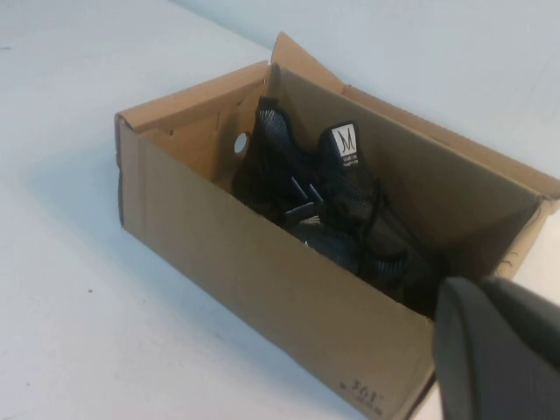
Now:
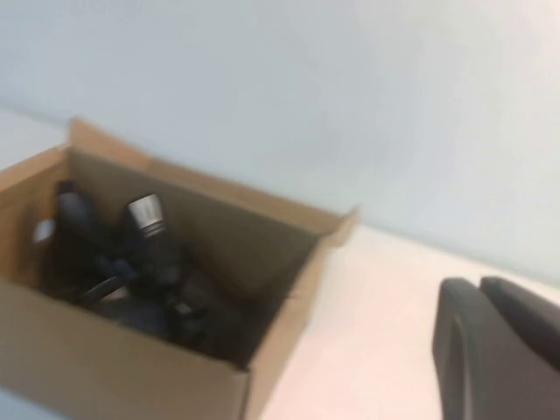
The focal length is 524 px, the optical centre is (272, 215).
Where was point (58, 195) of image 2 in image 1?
[261, 111]
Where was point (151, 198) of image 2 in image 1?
[350, 127]
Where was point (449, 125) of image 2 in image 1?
out of view
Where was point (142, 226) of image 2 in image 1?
[340, 154]
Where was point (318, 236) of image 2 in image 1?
[540, 198]
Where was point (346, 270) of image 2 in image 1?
[551, 240]
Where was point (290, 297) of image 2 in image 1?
[506, 261]
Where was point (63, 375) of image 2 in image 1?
[250, 288]
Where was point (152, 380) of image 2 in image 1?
[340, 315]
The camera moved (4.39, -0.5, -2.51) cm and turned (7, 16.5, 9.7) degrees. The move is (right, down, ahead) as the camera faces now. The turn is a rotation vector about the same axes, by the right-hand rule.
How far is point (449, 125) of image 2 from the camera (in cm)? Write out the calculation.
In image 1: out of view, so can't triangulate
Depth: about 73.5 cm
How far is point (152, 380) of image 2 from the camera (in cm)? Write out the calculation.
In image 1: (340, 315)
Lens distortion: small
With the camera's turn undone = (340, 315) rotated by (-7, -16.5, -9.7) degrees = (210, 383)
Shift in x = 210 - 152 = 58 px
Pixels from centre = 210 - 272 = -62 px
Depth = (focal length * move right - pixels from centre * move ahead) / shift = (524 * 4.39 - (-62) * (-2.51)) / 58 = (2300.36 - 155.62) / 58 = 2144.74 / 58 = 37.0 cm
